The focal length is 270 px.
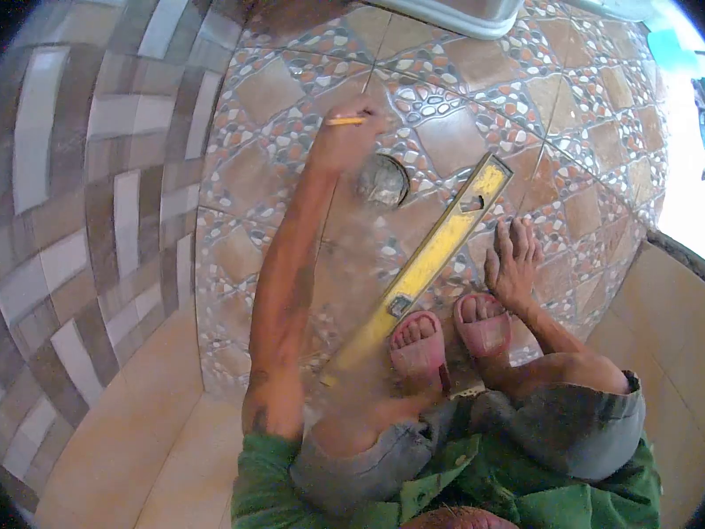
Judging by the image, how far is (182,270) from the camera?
0.459 metres

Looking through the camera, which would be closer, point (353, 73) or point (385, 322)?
point (353, 73)

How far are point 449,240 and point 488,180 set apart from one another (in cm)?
11.7

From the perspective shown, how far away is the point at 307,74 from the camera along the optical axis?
336 mm

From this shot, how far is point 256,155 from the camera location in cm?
40.1

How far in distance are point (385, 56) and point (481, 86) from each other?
15.4 centimetres

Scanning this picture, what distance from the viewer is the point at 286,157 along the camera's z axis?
0.400 meters

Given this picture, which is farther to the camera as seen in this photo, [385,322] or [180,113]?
[385,322]

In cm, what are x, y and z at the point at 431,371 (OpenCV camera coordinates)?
(16.8, 22.7, 53.0)

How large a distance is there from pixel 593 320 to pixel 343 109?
29.35 inches

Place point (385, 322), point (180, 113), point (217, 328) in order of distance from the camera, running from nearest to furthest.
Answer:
1. point (180, 113)
2. point (385, 322)
3. point (217, 328)

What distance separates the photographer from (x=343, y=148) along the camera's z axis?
0.296 m

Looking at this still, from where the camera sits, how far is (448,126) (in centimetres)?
35.3

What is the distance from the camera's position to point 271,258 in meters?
0.315

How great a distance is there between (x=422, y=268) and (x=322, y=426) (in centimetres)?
51.7

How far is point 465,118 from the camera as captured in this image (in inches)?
13.53

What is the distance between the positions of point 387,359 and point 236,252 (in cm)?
37.1

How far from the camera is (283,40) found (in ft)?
1.021

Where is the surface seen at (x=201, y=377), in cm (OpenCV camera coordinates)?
(-44.2, 32.5, 65.2)

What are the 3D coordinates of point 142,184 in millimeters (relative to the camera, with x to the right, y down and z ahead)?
(-284, -108, 273)

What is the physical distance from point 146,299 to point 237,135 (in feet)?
1.021

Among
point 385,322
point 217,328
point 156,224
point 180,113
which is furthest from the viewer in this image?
point 217,328
